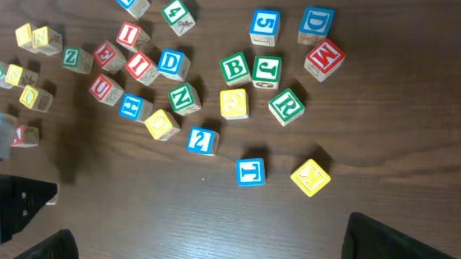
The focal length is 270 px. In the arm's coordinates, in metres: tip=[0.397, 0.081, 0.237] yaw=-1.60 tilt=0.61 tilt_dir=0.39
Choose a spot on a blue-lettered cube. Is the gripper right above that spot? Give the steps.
Blue-lettered cube: at (265, 28)
Spot straight below the gripper: (257, 198)
Gap right in the picture ≈ 0.016 m
Gap up in the picture ≈ 0.199 m
Picture right, in the arm's axes = (cos(yaw), sin(yaw)) = (cos(-1.60), sin(-1.60)) = (-0.029, -1.000)
Picture up, in the arm's axes = (-sin(yaw), cos(yaw)) = (1.000, -0.029)
Move = gap right * picture right + gap up * picture up = 0.016 * (-0.029, -1.000) + 0.199 * (1.000, -0.029) = (0.199, -0.022) m
Target = tip + move = (0.397, 0.081) + (0.199, -0.022) = (0.596, 0.059) m
Distance to move = sqrt(0.199^2 + (-0.022)^2) = 0.200 m
Lined up (within 0.02 m)? 0.200 >= 0.02, so no
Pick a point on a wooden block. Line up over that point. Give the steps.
Wooden block: at (325, 57)
Spot straight below the gripper: (257, 198)
Gap right in the picture ≈ 0.079 m
Gap up in the picture ≈ 0.156 m
Picture right, in the arm's axes = (cos(yaw), sin(yaw)) = (cos(-1.60), sin(-1.60)) = (-0.029, -1.000)
Picture up, in the arm's axes = (-sin(yaw), cos(yaw)) = (1.000, -0.029)
Move = gap right * picture right + gap up * picture up = 0.079 * (-0.029, -1.000) + 0.156 * (1.000, -0.029) = (0.154, -0.084) m
Target = tip + move = (0.397, 0.081) + (0.154, -0.084) = (0.551, -0.003) m
Distance to move = sqrt(0.154^2 + (-0.084)^2) = 0.175 m
Lined up already (within 0.02 m)? 0.175 >= 0.02, so no
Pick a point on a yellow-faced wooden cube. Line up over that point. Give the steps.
Yellow-faced wooden cube: at (234, 97)
Spot straight below the gripper: (257, 198)
Gap right in the picture ≈ -0.022 m
Gap up in the picture ≈ 0.119 m
Picture right, in the arm's axes = (cos(yaw), sin(yaw)) = (cos(-1.60), sin(-1.60)) = (-0.029, -1.000)
Picture up, in the arm's axes = (-sin(yaw), cos(yaw)) = (1.000, -0.029)
Move = gap right * picture right + gap up * picture up = -0.022 * (-0.029, -1.000) + 0.119 * (1.000, -0.029) = (0.120, 0.019) m
Target = tip + move = (0.397, 0.081) + (0.120, 0.019) = (0.517, 0.100) m
Distance to move = sqrt(0.120^2 + 0.019^2) = 0.121 m
Lined up already (within 0.02 m)? 0.121 >= 0.02, so no
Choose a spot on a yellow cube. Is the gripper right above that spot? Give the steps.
Yellow cube: at (311, 177)
Spot straight below the gripper: (257, 198)
Gap right in the picture ≈ 0.059 m
Gap up in the picture ≈ 0.026 m
Picture right, in the arm's axes = (cos(yaw), sin(yaw)) = (cos(-1.60), sin(-1.60)) = (-0.029, -1.000)
Picture up, in the arm's axes = (-sin(yaw), cos(yaw)) = (1.000, -0.029)
Move = gap right * picture right + gap up * picture up = 0.059 * (-0.029, -1.000) + 0.026 * (1.000, -0.029) = (0.024, -0.060) m
Target = tip + move = (0.397, 0.081) + (0.024, -0.060) = (0.421, 0.021) m
Distance to move = sqrt(0.024^2 + (-0.060)^2) = 0.065 m
Lined up (within 0.02 m)? 0.065 >= 0.02, so no
